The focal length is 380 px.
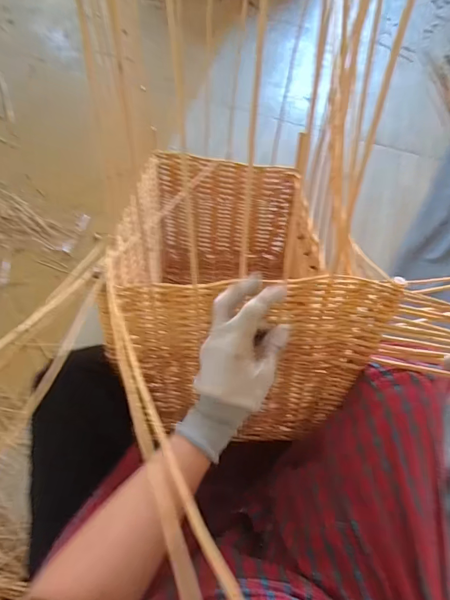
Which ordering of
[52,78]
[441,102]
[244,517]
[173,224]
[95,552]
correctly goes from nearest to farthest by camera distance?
[95,552], [244,517], [173,224], [52,78], [441,102]

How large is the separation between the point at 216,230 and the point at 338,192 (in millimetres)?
348

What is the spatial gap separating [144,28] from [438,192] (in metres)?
1.34

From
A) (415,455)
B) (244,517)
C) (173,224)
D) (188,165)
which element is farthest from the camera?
(173,224)

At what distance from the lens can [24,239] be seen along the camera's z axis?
1.09 m

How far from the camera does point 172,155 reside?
2.866 ft

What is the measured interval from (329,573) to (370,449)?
146mm

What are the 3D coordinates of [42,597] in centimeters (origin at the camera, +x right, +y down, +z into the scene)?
(-13.7, 22.3, 28.7)

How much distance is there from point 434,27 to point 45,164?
1622mm

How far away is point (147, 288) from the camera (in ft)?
1.49

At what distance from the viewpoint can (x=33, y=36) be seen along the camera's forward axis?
1.43m

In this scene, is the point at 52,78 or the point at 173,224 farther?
the point at 52,78

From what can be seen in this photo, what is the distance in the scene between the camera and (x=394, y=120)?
1.38 m

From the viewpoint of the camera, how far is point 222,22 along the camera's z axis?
1.53 metres

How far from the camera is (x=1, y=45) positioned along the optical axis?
1379mm

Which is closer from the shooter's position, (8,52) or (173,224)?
(173,224)

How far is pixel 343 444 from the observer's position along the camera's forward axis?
0.48m

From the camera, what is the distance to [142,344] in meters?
0.51

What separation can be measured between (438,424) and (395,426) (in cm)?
5.5

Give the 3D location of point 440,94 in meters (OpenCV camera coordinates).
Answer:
(0.788, -0.752, 1.398)

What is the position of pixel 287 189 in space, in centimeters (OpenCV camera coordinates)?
(14.9, -26.5, 91.6)

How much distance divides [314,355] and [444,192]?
0.90m

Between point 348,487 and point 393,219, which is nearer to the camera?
point 348,487
